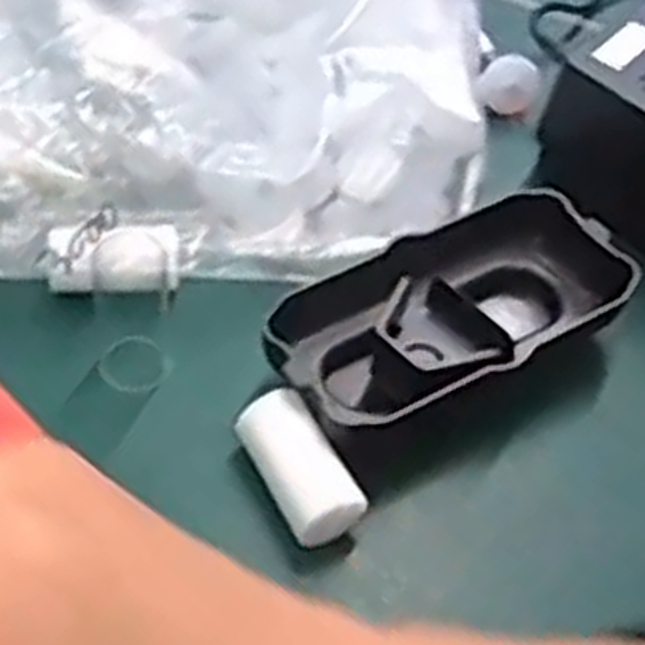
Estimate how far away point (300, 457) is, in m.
0.32
